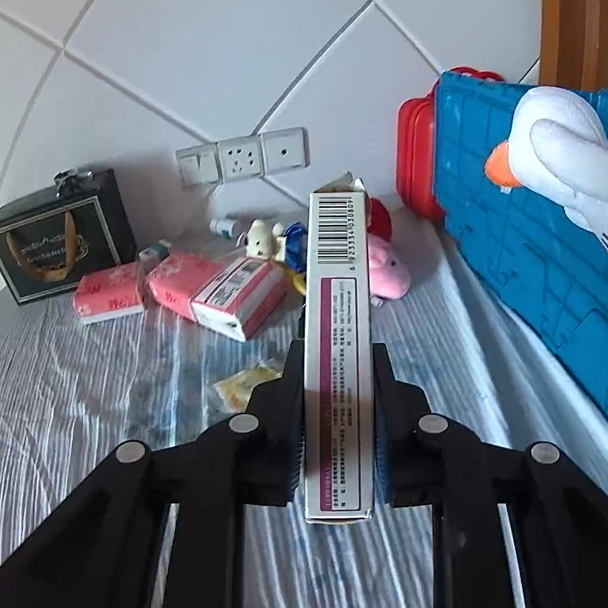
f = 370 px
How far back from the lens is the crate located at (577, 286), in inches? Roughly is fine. 12in
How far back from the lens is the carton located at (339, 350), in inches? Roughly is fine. 4in
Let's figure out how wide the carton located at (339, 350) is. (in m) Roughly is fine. 0.02m
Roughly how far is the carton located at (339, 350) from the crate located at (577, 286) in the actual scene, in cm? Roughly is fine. 30cm
